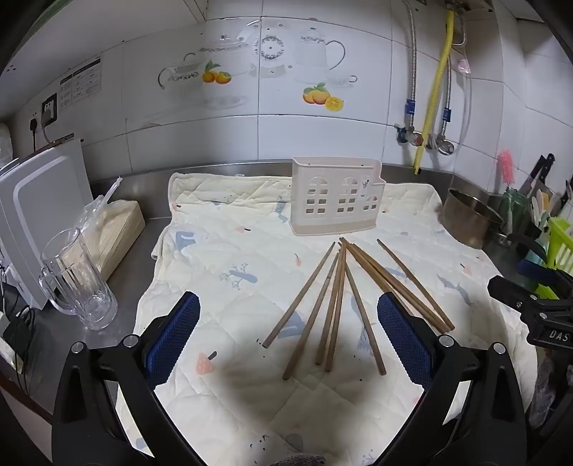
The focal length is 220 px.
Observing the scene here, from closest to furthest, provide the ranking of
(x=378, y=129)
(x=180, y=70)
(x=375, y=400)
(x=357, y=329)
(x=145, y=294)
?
(x=375, y=400), (x=357, y=329), (x=145, y=294), (x=180, y=70), (x=378, y=129)

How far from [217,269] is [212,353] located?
5.88 inches

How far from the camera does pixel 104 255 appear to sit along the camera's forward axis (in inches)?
11.44

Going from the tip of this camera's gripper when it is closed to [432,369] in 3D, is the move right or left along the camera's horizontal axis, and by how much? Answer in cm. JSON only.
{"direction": "right", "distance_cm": 5.0}

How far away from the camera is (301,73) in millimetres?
402

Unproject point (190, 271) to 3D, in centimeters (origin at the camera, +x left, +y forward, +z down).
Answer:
(15.8, 32.8, 6.5)

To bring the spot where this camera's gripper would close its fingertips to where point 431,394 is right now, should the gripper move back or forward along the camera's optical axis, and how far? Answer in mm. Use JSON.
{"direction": "back", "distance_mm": 91}

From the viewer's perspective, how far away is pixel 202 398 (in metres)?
0.165

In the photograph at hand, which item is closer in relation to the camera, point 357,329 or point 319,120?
point 357,329

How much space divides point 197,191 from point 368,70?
1.659 ft

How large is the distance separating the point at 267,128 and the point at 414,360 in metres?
0.499

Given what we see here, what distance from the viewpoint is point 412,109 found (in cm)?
43.9

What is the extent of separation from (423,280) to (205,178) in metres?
0.478

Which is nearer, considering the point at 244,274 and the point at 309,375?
the point at 309,375

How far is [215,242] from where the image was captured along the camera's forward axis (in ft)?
1.303

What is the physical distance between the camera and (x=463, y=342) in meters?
0.209

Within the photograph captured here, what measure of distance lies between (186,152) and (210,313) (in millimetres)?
375

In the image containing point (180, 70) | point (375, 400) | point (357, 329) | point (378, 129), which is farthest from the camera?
point (378, 129)

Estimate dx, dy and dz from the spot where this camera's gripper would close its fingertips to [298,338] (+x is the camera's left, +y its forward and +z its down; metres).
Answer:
(-0.013, 0.113, 0.093)

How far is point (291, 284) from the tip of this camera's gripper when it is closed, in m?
0.199

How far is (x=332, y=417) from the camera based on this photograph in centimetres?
15.7

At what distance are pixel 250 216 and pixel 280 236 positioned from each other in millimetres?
99

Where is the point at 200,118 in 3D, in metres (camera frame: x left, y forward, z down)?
(0.197, 0.420, -0.252)

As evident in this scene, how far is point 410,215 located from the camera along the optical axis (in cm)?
53.6

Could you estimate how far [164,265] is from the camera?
324 mm

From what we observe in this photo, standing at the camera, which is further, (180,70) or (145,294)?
(180,70)

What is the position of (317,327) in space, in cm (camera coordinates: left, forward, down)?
(-3.6, 25.9, 12.0)
